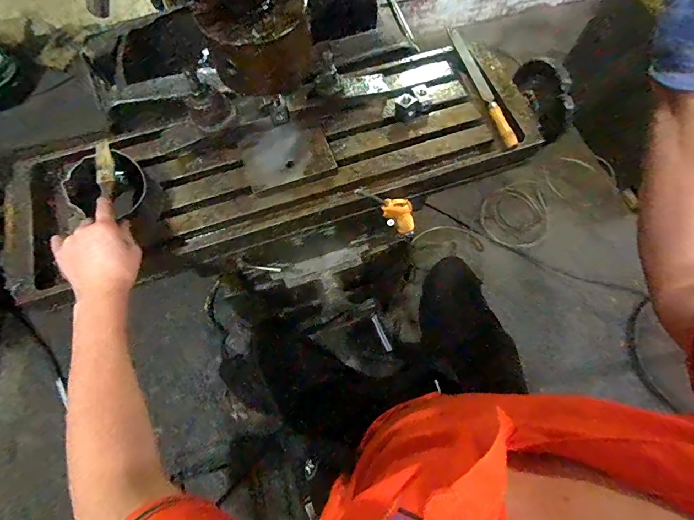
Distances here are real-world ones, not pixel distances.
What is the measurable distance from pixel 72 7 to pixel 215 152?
51.25 inches

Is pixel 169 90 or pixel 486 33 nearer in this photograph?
pixel 169 90

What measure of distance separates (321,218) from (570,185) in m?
1.348

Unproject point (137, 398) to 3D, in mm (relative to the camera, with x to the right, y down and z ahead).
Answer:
(-205, 136, 351)

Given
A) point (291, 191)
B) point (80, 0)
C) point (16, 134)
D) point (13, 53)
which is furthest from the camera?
point (16, 134)

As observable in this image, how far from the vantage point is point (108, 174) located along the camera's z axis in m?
0.476

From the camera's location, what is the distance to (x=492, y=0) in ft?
5.966

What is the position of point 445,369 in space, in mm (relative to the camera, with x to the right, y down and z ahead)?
(193, 214, 700)

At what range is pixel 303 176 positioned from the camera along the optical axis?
544mm

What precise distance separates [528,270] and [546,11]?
4.677 ft

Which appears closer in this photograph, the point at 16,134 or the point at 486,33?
the point at 16,134

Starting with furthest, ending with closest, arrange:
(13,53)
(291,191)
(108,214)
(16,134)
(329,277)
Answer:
(16,134) > (13,53) > (329,277) > (291,191) > (108,214)

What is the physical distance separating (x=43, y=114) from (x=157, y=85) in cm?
102.4

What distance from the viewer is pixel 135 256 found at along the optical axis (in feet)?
1.417

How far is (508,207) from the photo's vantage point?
1.470m

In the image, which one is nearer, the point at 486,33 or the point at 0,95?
the point at 0,95

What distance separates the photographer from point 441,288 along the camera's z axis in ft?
2.388

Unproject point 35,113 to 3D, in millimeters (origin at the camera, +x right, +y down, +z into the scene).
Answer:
(-1077, -508, 1234)

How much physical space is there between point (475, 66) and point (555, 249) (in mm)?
1089

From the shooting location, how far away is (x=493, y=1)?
5.992 ft

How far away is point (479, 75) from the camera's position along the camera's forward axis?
616 millimetres

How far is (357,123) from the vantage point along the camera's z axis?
0.582 meters

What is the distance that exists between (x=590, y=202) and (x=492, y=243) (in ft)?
1.415
